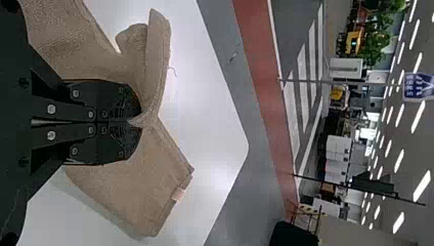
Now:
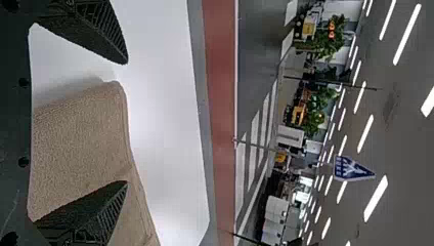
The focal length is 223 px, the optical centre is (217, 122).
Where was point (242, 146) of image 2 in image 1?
[289, 85]
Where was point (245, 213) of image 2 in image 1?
[303, 155]
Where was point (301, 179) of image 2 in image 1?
[364, 115]
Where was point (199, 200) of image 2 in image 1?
[228, 122]
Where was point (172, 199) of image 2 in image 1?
[191, 116]
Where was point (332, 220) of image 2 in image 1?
[405, 152]
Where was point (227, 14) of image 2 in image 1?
out of view
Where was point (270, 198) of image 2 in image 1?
[330, 137]
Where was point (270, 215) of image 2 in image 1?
[332, 154]
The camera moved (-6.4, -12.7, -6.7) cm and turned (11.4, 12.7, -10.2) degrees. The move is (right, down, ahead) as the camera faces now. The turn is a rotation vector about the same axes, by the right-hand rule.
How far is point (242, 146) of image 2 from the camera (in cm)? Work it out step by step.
In image 1: (289, 85)
Lens distortion: small
With the camera's turn undone = (289, 85) rotated by (-11.4, -12.7, 10.2) degrees = (238, 139)
Disparity in y = 139 - 146 = -7 px, too small to triangulate
Estimated depth ≈ 418.2 cm
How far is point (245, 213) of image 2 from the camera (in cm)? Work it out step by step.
In image 1: (303, 155)
Lens distortion: small
With the camera's turn undone = (303, 155) rotated by (-11.4, -12.7, 10.2) degrees = (242, 210)
Disparity in x = 242 - 245 = -3 px, too small to triangulate
Estimated depth ≈ 578.1 cm
